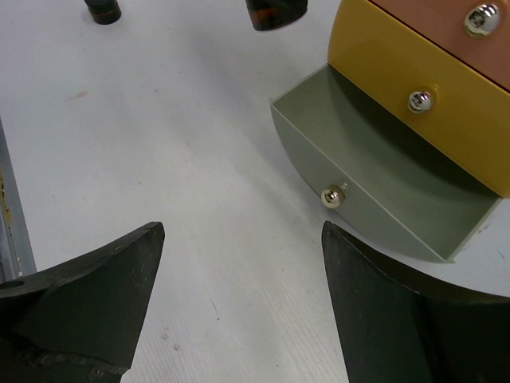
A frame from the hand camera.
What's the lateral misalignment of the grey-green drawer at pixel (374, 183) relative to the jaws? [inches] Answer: Right by 5.8 inches
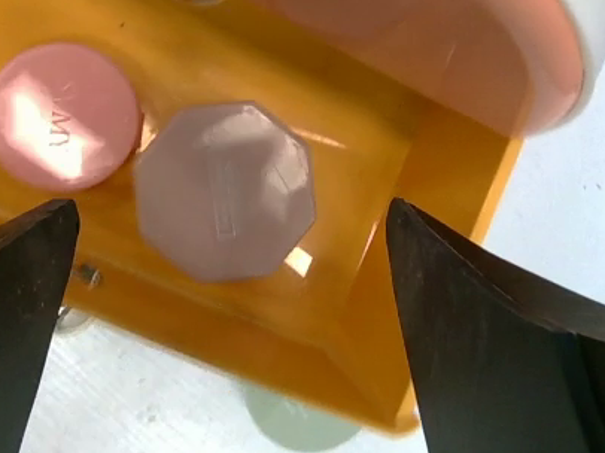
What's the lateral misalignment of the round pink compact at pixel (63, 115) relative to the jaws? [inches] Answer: Left by 2.5 inches
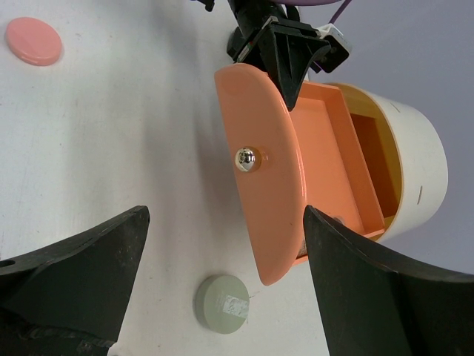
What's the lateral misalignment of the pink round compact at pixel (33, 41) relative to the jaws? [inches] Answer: Left by 9.5 inches
